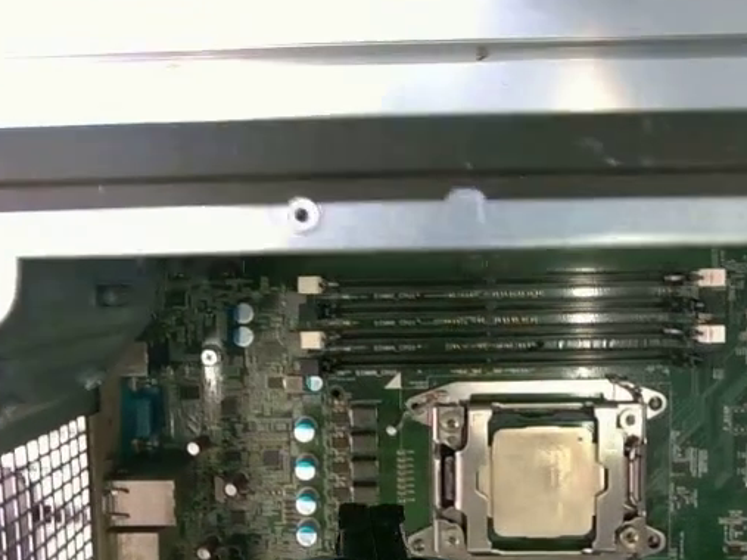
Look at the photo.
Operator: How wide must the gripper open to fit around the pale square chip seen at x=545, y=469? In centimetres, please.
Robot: The true width of the pale square chip seen at x=545, y=469 is 4.4cm.
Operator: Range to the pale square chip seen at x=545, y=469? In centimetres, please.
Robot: Along the camera's viewing axis, the pale square chip seen at x=545, y=469 is 22.3cm out.
